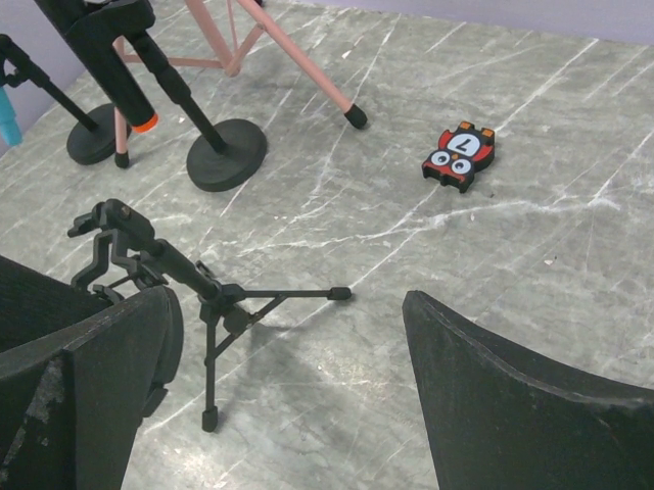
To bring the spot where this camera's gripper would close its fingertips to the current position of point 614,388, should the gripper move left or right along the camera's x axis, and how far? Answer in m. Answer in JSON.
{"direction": "right", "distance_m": 0.060}

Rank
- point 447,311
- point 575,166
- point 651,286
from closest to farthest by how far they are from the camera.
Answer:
point 447,311, point 651,286, point 575,166

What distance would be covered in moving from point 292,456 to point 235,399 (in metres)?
0.076

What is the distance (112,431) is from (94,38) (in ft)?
1.306

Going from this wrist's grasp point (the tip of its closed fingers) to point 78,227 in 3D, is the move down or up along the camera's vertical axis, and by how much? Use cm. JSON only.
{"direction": "up", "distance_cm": 2.9}

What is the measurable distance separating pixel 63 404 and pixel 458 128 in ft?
1.481

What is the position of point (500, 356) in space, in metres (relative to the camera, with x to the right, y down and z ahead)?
(0.034, 0.022, 0.089)

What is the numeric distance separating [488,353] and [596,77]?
491mm

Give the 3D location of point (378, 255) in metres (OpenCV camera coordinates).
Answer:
(0.050, 0.010, 0.441)

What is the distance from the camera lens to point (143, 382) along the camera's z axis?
125 mm

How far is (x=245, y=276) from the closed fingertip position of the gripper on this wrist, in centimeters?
33.3

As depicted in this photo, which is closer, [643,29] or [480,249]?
[480,249]

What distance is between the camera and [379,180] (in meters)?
0.484

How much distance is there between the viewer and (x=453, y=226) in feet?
1.422

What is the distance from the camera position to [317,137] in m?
0.542

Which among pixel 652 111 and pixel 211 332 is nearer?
pixel 211 332

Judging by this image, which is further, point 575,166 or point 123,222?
point 575,166

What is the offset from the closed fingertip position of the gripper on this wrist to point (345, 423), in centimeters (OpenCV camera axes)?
(3.1, 13.1, 22.4)

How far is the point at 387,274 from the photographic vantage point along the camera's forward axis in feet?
1.405

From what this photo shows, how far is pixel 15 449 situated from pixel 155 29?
88.6 cm

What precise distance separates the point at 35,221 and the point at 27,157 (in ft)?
0.542

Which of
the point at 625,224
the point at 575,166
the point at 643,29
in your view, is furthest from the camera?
the point at 643,29

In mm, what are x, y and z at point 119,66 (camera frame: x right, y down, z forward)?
(-204, -175, 419)

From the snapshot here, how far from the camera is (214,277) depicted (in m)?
0.482

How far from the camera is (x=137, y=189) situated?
592 millimetres

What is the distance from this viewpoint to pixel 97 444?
0.097m

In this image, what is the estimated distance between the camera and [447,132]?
0.466 meters
